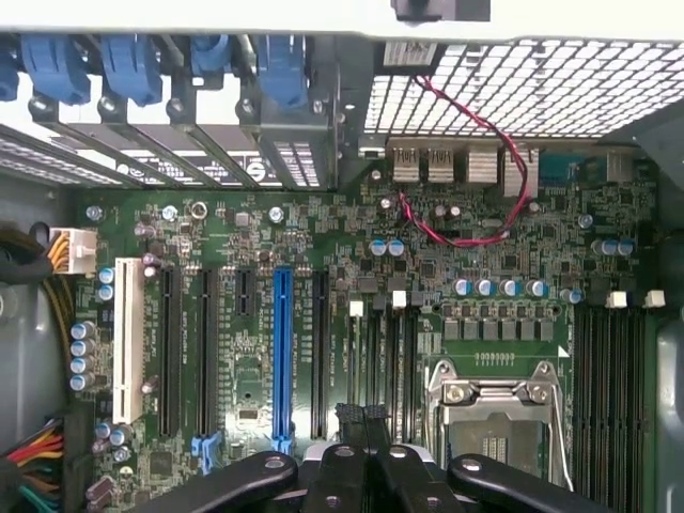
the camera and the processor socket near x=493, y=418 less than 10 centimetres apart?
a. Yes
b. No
b
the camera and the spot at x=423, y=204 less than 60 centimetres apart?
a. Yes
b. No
a
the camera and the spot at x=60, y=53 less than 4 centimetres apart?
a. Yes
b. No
b
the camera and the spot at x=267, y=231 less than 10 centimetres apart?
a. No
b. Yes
a
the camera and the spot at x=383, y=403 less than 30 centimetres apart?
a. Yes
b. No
a
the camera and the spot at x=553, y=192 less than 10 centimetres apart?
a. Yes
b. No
b
